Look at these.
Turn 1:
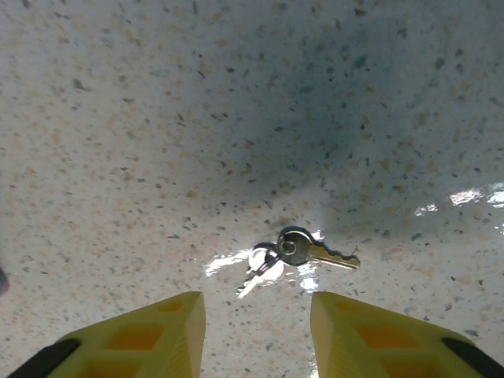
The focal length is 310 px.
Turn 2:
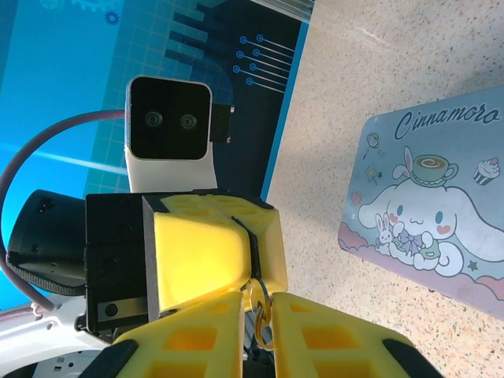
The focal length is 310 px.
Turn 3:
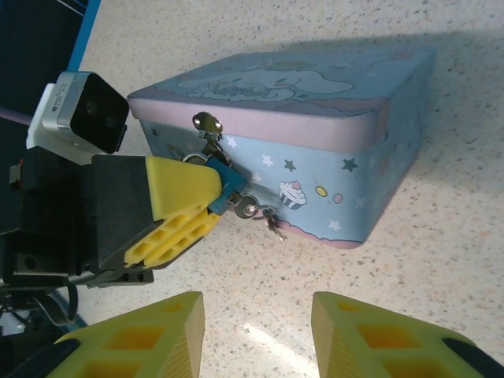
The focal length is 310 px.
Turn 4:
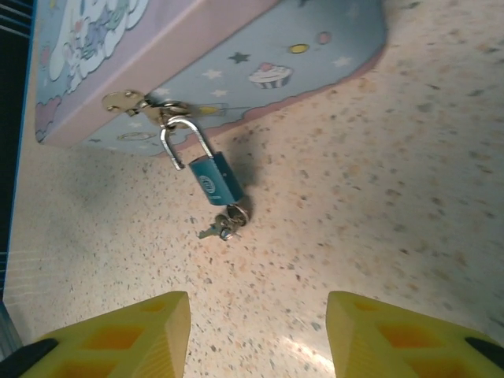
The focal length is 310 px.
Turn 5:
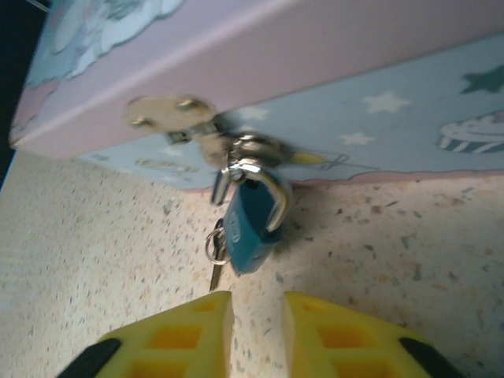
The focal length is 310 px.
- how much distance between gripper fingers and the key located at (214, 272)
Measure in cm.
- ~4.0 centimetres.
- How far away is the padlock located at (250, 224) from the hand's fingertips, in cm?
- ~2.5 centimetres.
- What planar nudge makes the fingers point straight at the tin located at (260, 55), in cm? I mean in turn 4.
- Right: 0.1 centimetres and up: 6.8 centimetres.
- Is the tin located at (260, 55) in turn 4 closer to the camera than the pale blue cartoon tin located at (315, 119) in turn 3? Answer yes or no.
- Yes.
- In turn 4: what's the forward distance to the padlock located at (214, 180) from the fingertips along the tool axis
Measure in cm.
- ~6.5 centimetres.
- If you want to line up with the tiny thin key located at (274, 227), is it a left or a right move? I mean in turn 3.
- Right.
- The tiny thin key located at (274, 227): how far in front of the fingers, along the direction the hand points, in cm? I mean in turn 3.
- ~9.6 centimetres.
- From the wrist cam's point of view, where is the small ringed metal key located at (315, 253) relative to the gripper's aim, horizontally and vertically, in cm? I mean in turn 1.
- Right: 2.2 centimetres and up: 0.1 centimetres.
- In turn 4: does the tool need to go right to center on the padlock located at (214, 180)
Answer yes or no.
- No.
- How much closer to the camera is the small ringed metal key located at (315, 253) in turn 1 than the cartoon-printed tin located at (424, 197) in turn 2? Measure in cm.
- 9.9 centimetres.
